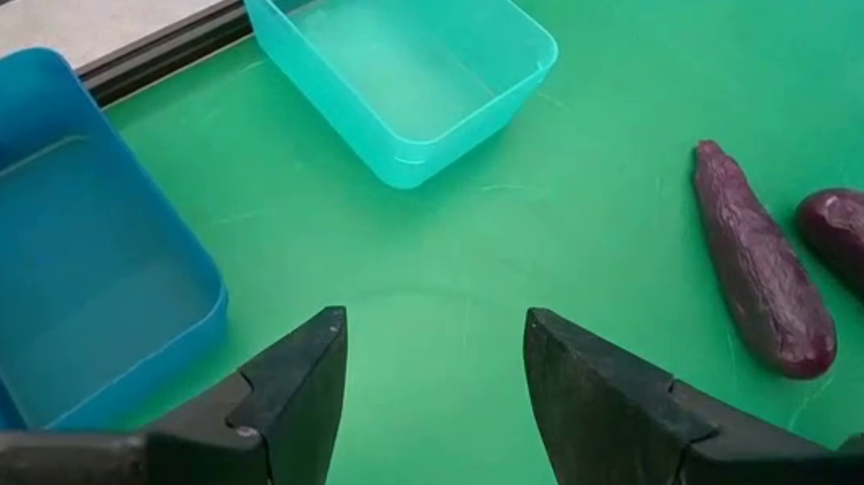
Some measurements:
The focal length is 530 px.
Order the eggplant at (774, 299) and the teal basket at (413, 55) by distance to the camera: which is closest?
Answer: eggplant
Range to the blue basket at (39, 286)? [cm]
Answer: 28.1
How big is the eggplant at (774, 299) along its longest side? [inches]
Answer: 5.6
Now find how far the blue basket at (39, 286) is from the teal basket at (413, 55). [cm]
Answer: 27.9
